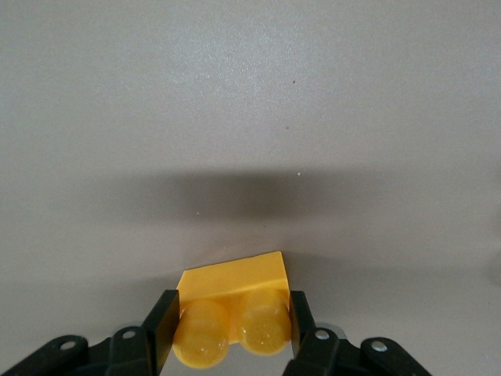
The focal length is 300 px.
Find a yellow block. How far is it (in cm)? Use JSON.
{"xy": [233, 301], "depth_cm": 15.3}
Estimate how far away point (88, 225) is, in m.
0.18
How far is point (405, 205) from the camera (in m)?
0.18
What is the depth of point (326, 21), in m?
0.16
